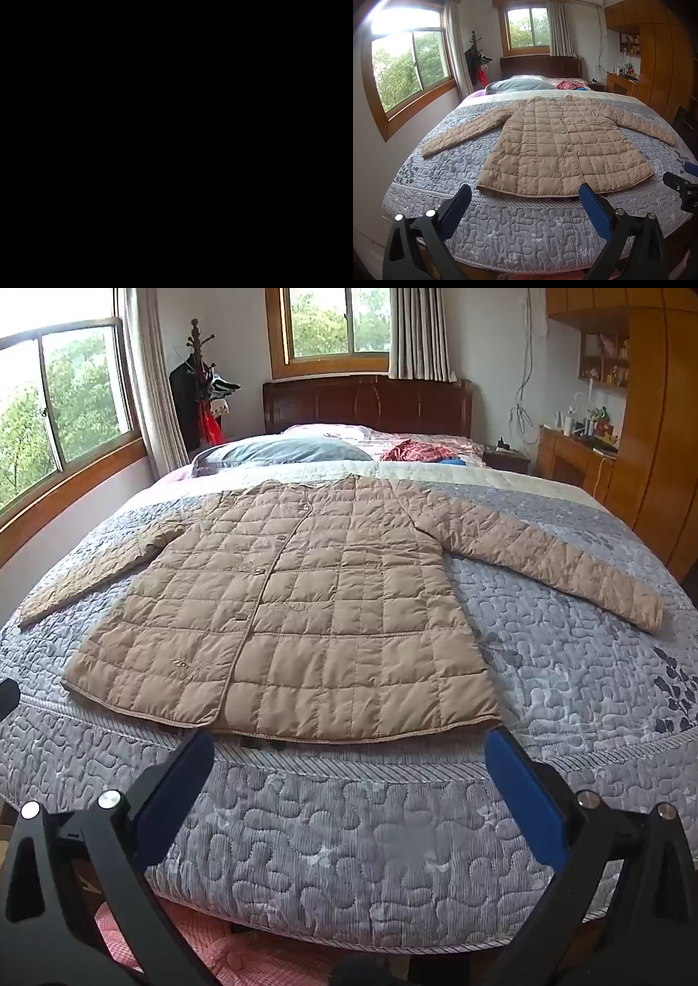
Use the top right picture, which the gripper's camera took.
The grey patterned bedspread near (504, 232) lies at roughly 22.4 centimeters from the camera.
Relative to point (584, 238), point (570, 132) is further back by 24.9 centimeters.
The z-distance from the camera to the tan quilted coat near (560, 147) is 38.4 centimeters.
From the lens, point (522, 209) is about 26.6 centimeters away.
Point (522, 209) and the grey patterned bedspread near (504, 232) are 6.8 centimeters apart.
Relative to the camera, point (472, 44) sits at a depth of 182.7 centimeters.
